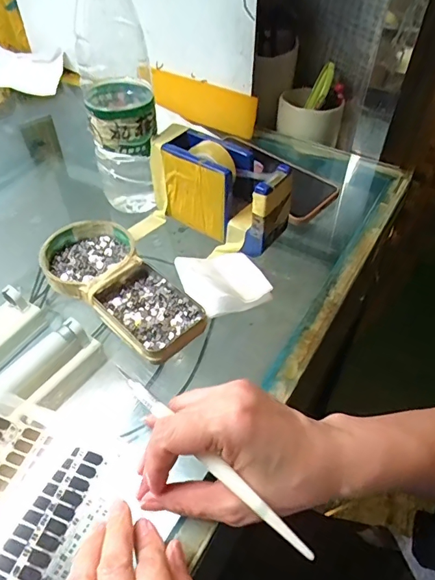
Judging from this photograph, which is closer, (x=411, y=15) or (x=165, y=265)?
(x=411, y=15)

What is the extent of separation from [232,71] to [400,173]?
0.241 m

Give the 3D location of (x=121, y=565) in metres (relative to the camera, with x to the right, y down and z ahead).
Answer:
(-0.048, 0.139, 0.224)

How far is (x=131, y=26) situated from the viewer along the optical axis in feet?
1.228

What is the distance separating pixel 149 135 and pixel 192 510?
31.7cm

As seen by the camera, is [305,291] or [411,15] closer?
[411,15]

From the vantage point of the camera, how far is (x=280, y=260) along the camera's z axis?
2.217ft

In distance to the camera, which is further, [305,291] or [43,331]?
[305,291]

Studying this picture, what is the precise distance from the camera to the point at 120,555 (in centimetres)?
22.9

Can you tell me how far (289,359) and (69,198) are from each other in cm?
74.0

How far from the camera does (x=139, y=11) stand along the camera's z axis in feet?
1.857

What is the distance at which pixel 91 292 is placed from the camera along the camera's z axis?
37.2 cm

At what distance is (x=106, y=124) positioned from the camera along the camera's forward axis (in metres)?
0.394

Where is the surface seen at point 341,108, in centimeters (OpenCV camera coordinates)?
(16.0, -23.6, 57.4)

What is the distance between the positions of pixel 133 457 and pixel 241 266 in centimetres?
19.1

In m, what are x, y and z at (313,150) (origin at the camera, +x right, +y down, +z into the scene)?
(0.121, -0.177, 0.560)

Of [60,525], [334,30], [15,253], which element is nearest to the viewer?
[60,525]

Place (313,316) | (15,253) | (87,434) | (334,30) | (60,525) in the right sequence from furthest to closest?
(15,253) > (334,30) > (313,316) > (87,434) > (60,525)

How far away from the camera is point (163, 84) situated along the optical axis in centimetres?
60.3

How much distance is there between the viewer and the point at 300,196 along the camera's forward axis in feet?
2.072

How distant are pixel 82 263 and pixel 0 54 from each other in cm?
46.2

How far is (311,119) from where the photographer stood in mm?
562

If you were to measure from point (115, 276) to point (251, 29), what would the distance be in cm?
33.2
